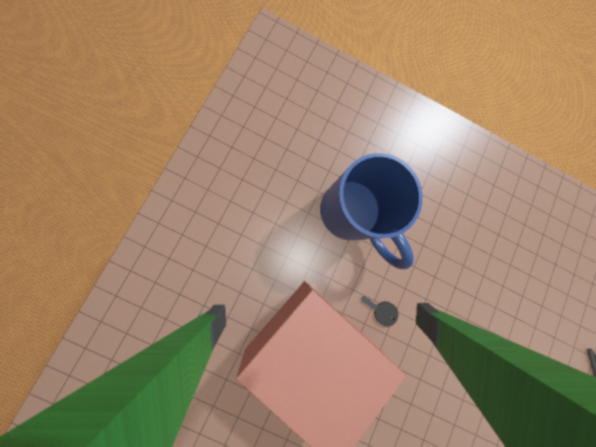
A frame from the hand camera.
Weighing the key at x=383, y=312 against the spot at pixel x=286, y=385 for camera distance, the nearer is the spot at pixel x=286, y=385.
Of the mug at x=375, y=205 and the box at x=318, y=371, nearest the camera position is the box.
From where the picture was taken, the spot at pixel x=215, y=158 is about 24.7 centimetres away.
From the lens, the spot at pixel x=534, y=302 is about 26.7 centimetres away.
In camera coordinates, the spot at pixel x=366, y=6 has a depth of 117.0 centimetres.
Measured from the camera, the closer of the spot at pixel x=232, y=234 and the spot at pixel x=572, y=32 is the spot at pixel x=232, y=234.
The distance separating the box at x=318, y=371 and the mug at x=375, y=205 is roughly 17.2 centimetres.
